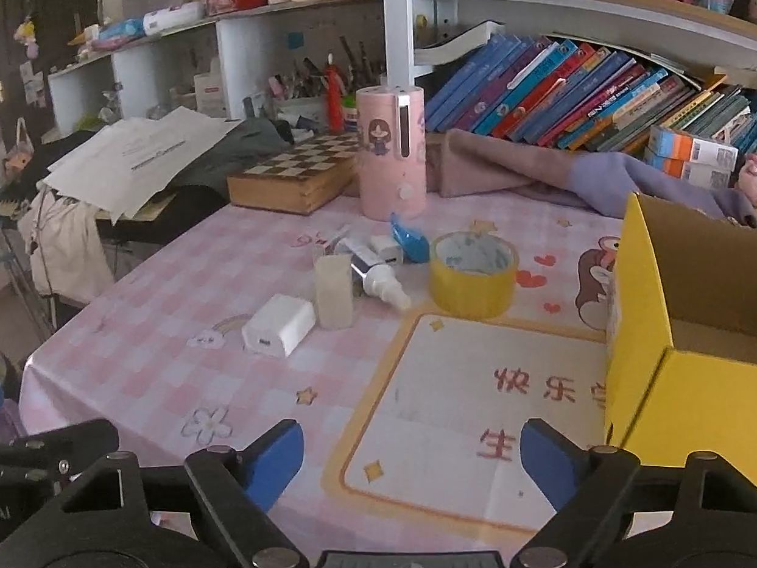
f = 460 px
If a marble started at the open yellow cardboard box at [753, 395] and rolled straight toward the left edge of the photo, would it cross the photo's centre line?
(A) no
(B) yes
B
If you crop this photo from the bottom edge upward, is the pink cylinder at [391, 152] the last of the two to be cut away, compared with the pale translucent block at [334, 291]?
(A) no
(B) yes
B
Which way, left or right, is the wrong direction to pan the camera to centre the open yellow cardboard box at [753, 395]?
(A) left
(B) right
A
